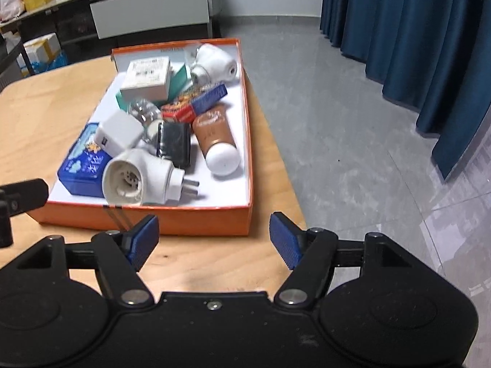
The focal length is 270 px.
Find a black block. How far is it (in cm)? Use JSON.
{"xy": [175, 143], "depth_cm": 27.7}
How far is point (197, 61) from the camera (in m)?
0.39
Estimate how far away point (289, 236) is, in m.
0.11
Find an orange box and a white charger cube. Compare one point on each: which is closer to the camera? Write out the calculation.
Orange box: at (205, 220), depth ≈ 21.4 cm
White charger cube: at (118, 132), depth ≈ 25.7 cm
Comparison: 21.4 < 25.7
Closer to the camera: orange box
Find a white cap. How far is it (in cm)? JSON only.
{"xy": [222, 159], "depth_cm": 26.4}
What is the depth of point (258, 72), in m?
1.23
